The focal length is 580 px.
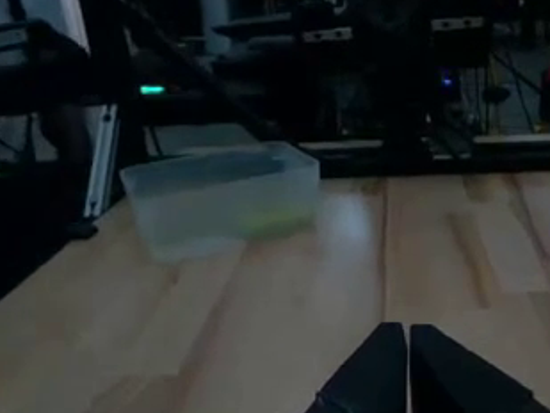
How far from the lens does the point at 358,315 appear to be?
433 mm

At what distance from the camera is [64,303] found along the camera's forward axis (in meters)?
0.510

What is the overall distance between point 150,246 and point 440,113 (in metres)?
0.407

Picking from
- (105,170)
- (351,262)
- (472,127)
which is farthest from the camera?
(472,127)

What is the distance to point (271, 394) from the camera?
14.22 inches

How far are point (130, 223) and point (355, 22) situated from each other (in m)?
0.327

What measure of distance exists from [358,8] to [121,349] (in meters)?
0.361

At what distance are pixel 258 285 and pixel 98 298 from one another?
0.451 ft

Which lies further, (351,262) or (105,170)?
(105,170)

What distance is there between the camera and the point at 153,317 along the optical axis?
0.469 metres

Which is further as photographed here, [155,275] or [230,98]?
[230,98]

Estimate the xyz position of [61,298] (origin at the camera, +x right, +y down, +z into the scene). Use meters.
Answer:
(-0.182, 0.080, 0.522)

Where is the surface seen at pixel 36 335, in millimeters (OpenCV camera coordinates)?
(-183, 101, 468)

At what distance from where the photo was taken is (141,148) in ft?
2.603

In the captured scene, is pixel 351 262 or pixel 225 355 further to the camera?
pixel 351 262

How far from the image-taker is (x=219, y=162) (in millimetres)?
677

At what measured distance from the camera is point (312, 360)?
389 millimetres

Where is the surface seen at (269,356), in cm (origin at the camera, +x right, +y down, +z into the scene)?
(-0.3, 10.5, 39.8)

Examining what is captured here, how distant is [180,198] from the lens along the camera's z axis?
21.29 inches

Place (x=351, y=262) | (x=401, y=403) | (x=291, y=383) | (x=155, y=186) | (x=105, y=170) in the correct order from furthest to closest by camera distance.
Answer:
(x=105, y=170)
(x=155, y=186)
(x=351, y=262)
(x=291, y=383)
(x=401, y=403)

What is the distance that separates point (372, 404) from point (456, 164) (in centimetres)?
68.4

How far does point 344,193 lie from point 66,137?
0.401 meters

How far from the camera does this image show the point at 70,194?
783mm
